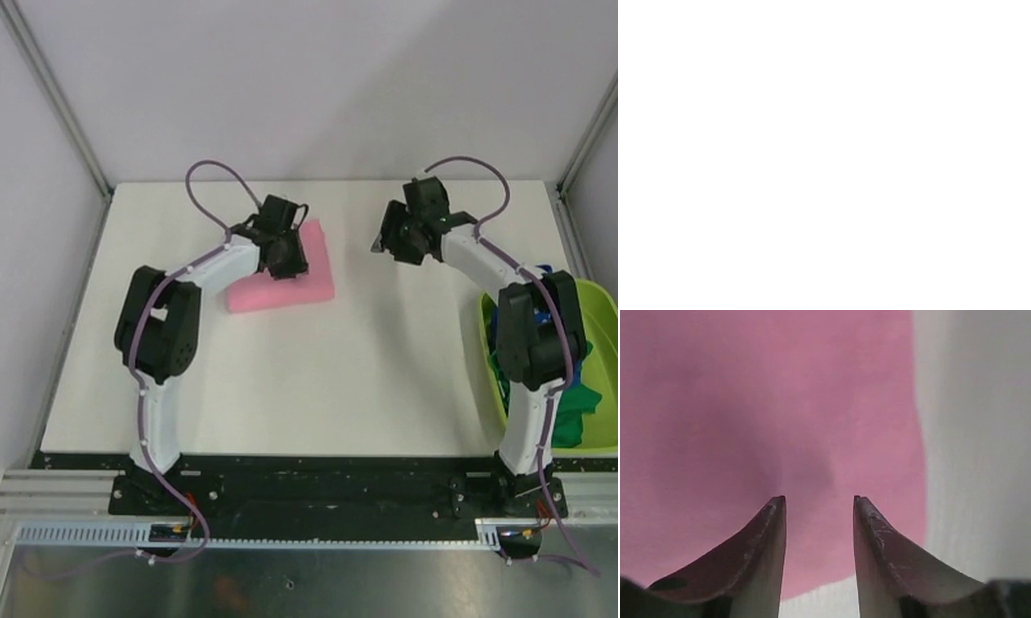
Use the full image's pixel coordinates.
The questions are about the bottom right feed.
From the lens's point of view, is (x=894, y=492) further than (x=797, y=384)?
Yes

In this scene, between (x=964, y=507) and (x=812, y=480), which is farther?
(x=964, y=507)

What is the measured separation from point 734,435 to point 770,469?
23 mm

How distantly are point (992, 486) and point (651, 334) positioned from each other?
194 mm

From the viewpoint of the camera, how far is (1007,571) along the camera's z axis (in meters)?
0.264

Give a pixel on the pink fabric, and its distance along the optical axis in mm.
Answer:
(695, 359), 159 mm

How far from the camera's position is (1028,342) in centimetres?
21.7

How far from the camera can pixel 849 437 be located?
0.631 ft

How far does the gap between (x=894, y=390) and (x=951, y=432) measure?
0.043 metres

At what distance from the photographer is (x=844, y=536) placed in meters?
0.208

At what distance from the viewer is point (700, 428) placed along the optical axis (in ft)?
0.547

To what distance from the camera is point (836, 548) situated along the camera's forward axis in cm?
20.8

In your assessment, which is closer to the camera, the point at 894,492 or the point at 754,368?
the point at 754,368

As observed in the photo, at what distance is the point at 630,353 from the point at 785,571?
120mm

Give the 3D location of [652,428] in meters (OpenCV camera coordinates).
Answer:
(-0.069, -0.014, 0.160)

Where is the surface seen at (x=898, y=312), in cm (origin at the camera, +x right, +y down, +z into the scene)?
(3.3, -6.9, 18.5)

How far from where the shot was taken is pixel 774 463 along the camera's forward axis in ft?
0.598

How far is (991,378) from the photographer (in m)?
0.214
